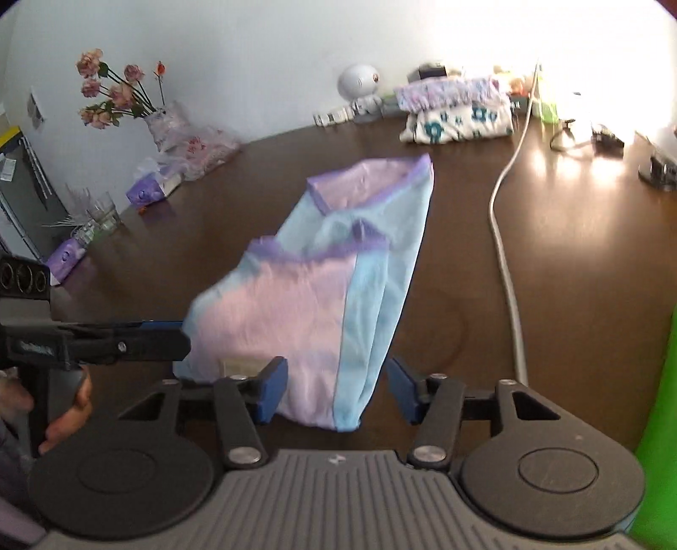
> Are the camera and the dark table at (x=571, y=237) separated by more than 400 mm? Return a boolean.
false
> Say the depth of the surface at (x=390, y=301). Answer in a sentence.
Relative to the camera, the surface at (x=390, y=301) sits at a depth of 228 mm.
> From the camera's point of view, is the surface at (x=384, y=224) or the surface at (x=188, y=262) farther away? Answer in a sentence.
Ranking the surface at (x=188, y=262) and the surface at (x=384, y=224) by depth, the farther comes out as the surface at (x=188, y=262).
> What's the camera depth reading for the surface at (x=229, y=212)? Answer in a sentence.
The scene depth at the surface at (x=229, y=212) is 473 mm.
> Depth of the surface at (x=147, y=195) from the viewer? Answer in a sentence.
From where the picture was taken, the surface at (x=147, y=195) is about 719 mm away.
